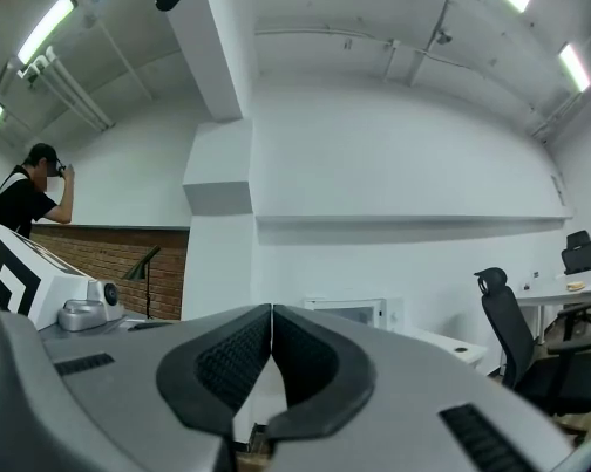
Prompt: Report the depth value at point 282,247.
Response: 1173 millimetres

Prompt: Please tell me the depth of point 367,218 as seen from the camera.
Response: 1130 millimetres

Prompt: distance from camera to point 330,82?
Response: 1393 millimetres

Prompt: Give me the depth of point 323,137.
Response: 1203 millimetres

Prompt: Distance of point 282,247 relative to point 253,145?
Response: 694 millimetres

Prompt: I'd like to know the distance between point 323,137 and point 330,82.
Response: 822 millimetres

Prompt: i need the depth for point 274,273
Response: 1132 millimetres

